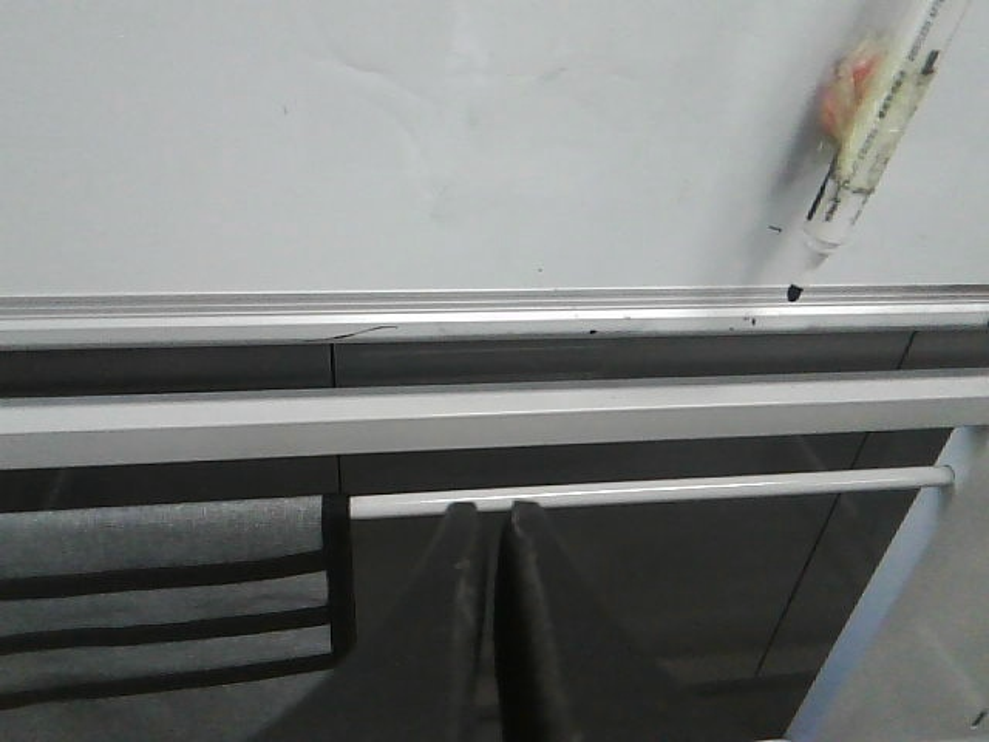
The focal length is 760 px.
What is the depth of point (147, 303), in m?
0.257
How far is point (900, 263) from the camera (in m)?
0.295
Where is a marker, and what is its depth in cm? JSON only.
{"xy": [873, 96], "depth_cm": 23.4}
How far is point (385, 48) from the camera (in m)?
0.221
